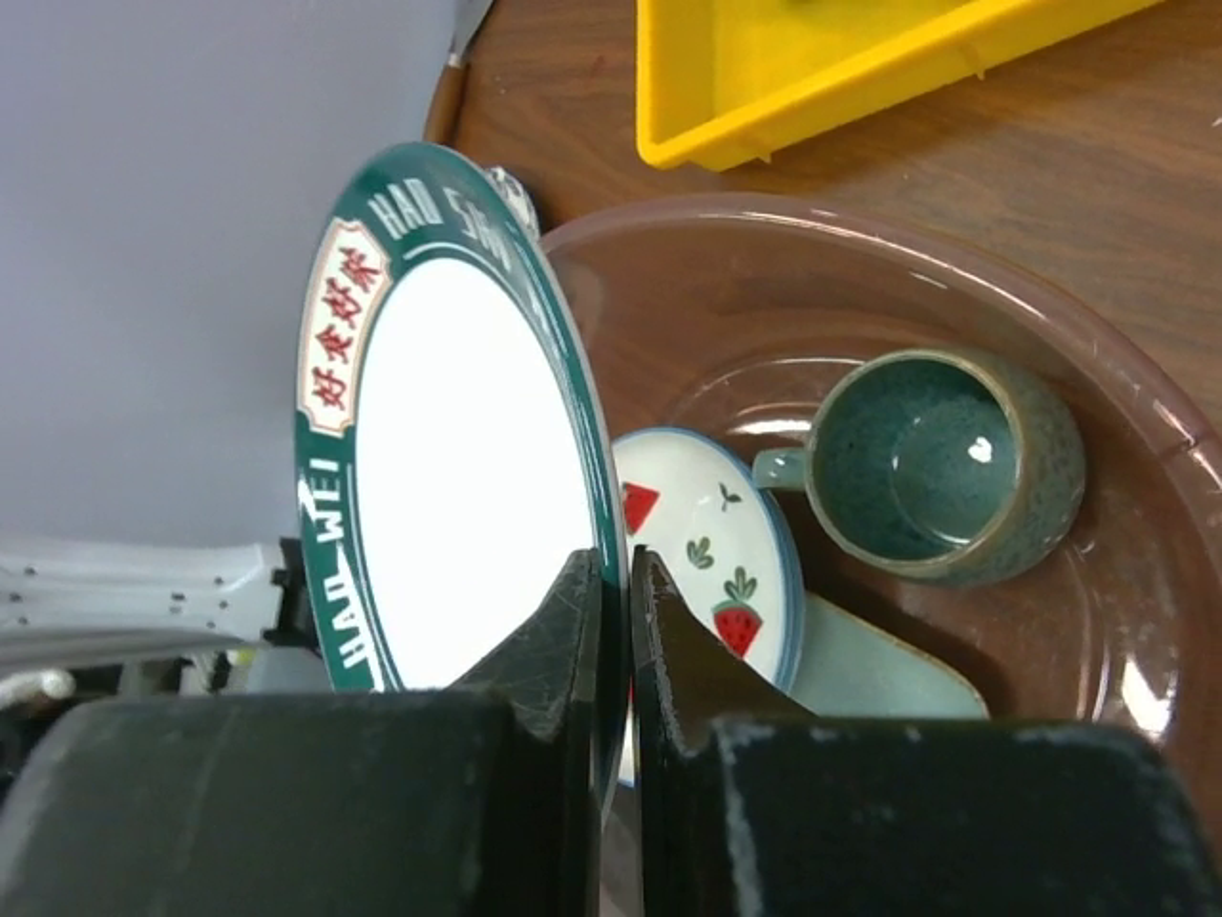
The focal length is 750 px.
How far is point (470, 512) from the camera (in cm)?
21.7
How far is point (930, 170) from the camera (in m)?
0.39
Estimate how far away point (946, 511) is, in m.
0.36
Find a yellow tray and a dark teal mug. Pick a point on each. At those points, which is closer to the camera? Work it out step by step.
Yellow tray: at (739, 77), depth ~ 47.9 cm
Dark teal mug: at (940, 467), depth ~ 36.9 cm
Depths: 36.9 < 47.9
Closer to the camera: dark teal mug
